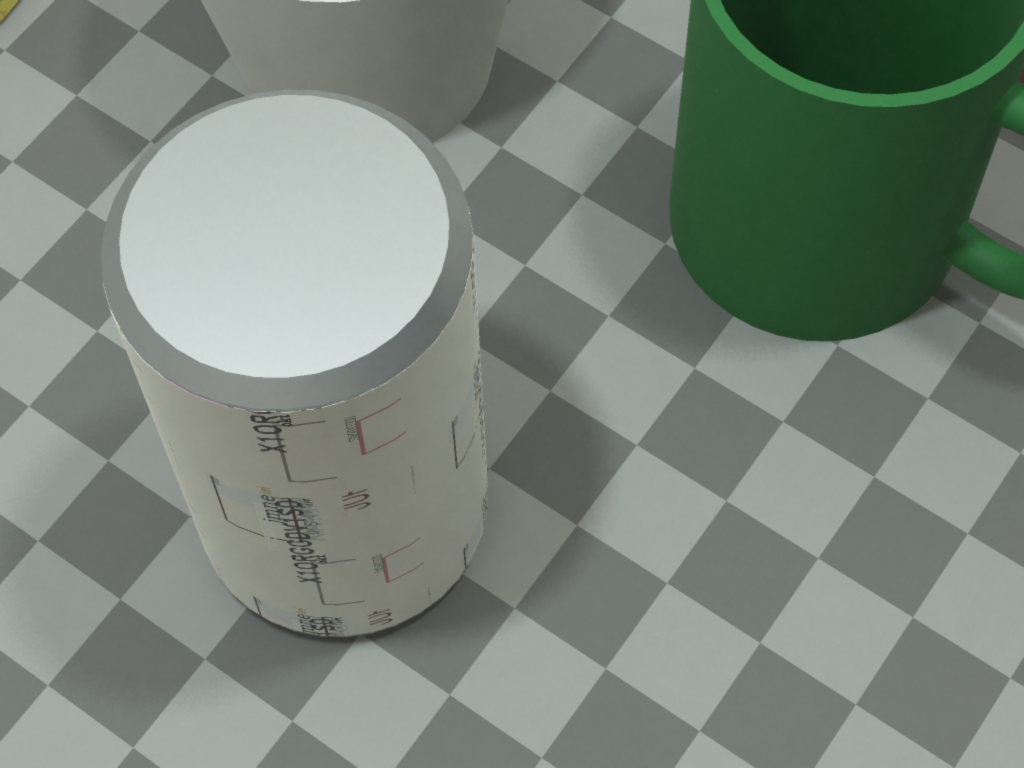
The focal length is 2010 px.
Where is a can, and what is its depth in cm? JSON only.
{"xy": [309, 352], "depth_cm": 34.2}
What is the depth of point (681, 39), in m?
0.52
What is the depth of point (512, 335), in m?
0.48
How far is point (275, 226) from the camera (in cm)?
35.3
